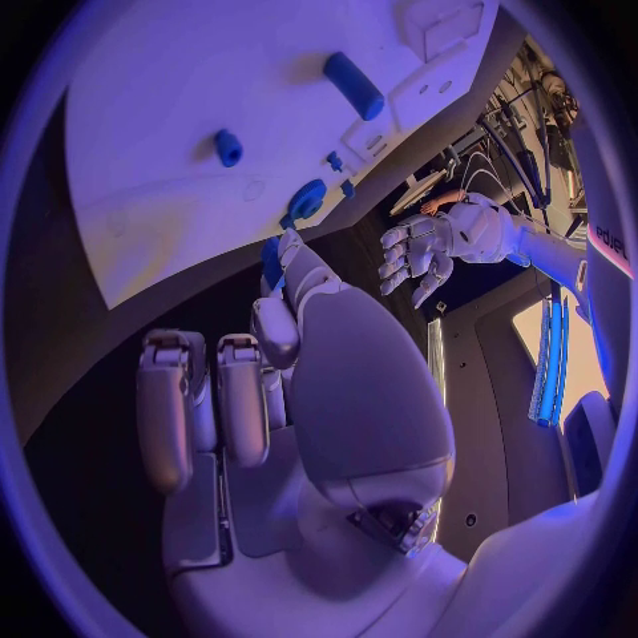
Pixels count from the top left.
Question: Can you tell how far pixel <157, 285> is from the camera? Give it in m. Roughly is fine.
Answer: 0.15 m from the camera.

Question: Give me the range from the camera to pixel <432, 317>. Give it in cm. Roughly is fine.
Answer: 290 cm or so.

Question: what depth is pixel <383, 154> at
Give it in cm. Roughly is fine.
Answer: Pixel <383, 154> sits about 24 cm away.

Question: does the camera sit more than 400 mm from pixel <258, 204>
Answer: No

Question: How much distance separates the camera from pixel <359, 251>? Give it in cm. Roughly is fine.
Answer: The camera is 142 cm from pixel <359, 251>.

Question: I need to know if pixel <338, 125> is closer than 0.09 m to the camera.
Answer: No

